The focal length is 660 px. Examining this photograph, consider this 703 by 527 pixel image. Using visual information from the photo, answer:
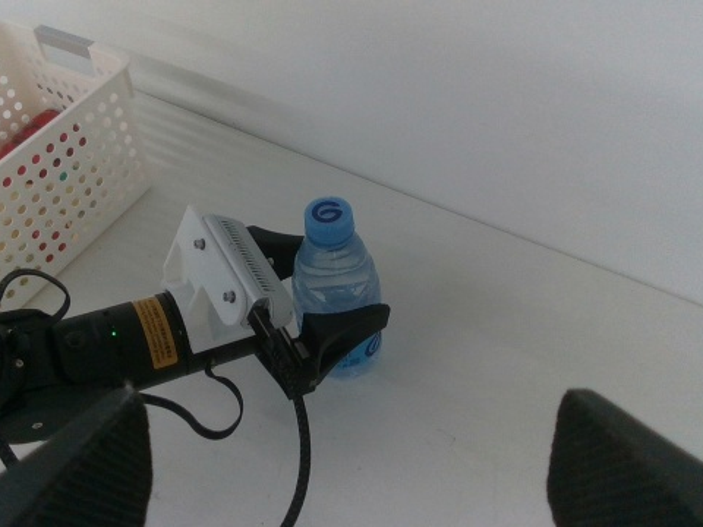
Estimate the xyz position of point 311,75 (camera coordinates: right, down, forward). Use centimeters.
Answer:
(-3.8, -17.5, 61.4)

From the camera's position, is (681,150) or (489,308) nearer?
(681,150)

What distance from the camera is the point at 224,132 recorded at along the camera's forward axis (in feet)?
2.388

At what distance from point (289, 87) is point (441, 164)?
0.167m

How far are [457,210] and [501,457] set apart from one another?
246mm

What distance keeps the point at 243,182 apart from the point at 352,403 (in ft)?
0.909

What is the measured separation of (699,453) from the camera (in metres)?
0.480

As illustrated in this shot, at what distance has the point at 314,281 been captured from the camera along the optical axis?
1.455 ft

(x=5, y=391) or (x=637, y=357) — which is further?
(x=637, y=357)

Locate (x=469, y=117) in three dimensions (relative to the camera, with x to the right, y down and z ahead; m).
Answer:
(0.097, -0.120, 0.554)

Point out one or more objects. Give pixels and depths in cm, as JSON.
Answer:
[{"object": "bottle", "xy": [334, 278], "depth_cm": 43.8}, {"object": "dustbin", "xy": [66, 132], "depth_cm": 52.9}]

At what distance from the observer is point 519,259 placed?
60.0 cm

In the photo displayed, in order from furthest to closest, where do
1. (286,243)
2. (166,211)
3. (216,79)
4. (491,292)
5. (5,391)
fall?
(216,79), (166,211), (491,292), (286,243), (5,391)

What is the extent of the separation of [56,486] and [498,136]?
51.3 cm

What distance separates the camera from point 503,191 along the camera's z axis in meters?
0.591

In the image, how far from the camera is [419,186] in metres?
0.643

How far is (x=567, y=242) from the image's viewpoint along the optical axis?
0.594m

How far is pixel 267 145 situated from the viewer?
712 millimetres
